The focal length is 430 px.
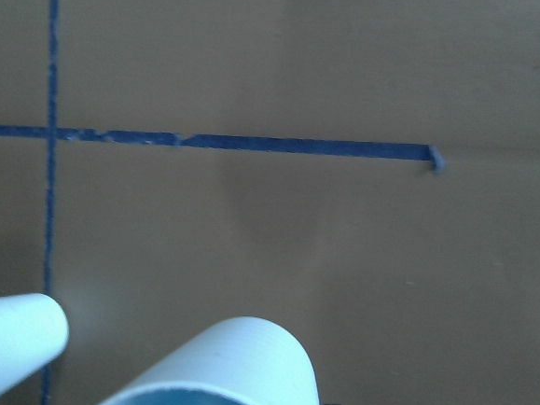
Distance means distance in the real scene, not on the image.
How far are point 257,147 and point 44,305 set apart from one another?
22.3 cm

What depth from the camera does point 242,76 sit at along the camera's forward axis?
1.041 feet

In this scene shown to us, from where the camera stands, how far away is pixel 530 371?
263 millimetres

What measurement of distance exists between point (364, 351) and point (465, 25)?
0.223m

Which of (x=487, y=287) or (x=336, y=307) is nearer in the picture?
(x=487, y=287)

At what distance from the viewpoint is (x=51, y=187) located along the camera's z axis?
15.22 inches

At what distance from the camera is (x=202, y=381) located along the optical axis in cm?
12.2

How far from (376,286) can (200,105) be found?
185mm

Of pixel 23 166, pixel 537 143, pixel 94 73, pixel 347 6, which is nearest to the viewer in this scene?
pixel 537 143

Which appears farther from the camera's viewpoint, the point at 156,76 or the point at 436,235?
the point at 156,76

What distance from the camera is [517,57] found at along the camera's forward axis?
0.836ft

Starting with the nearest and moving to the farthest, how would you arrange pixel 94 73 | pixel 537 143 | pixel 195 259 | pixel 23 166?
pixel 537 143, pixel 195 259, pixel 94 73, pixel 23 166

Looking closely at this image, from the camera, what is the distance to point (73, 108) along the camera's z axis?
37.3 centimetres

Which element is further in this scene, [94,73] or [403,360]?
[94,73]

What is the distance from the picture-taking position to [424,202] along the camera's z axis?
27.8cm

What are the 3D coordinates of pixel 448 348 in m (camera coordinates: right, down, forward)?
(0.116, 0.095, 0.279)

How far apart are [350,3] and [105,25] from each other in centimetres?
20.1

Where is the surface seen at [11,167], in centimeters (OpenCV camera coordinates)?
(-23.8, -3.2, 40.2)

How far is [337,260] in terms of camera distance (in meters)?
0.301

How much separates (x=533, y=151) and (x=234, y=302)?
22.7 cm

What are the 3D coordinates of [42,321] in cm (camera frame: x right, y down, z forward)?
(-18.2, 9.5, 35.0)

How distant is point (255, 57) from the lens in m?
0.313

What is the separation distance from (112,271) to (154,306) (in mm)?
49
